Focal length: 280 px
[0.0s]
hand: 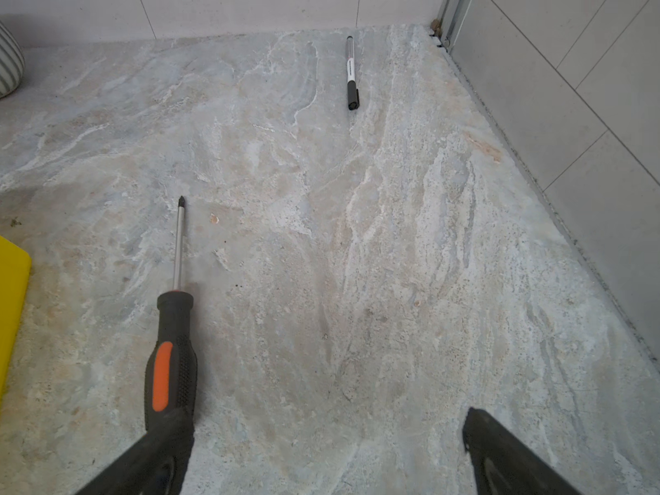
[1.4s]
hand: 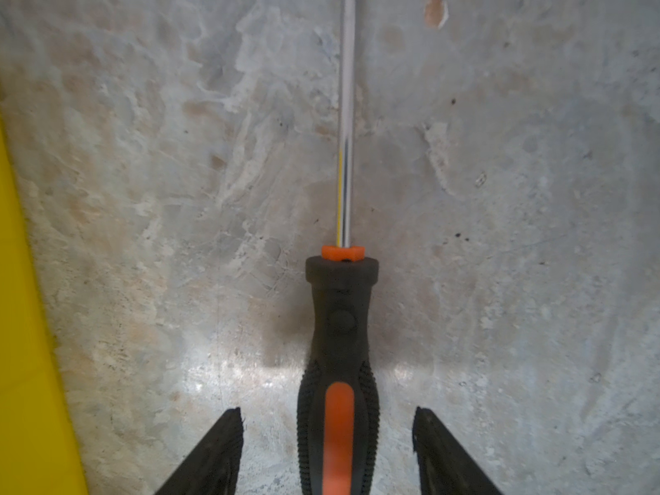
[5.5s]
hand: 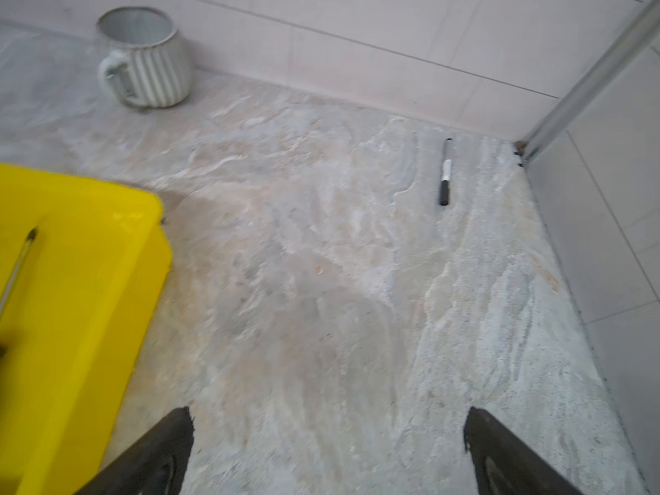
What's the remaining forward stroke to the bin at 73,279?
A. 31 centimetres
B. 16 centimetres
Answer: B
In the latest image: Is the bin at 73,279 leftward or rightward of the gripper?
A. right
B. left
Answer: B
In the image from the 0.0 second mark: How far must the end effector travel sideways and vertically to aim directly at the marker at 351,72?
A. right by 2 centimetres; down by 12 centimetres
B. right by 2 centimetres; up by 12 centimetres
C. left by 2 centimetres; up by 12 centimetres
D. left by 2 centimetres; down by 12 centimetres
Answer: B
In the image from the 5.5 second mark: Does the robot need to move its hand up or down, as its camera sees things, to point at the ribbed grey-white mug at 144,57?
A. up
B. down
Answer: A
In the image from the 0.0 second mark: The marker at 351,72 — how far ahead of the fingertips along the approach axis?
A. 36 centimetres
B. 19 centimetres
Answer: A
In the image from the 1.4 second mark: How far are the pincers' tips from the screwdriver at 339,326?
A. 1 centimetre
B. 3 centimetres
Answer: B
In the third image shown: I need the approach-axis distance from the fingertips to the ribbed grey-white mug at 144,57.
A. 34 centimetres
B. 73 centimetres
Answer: A
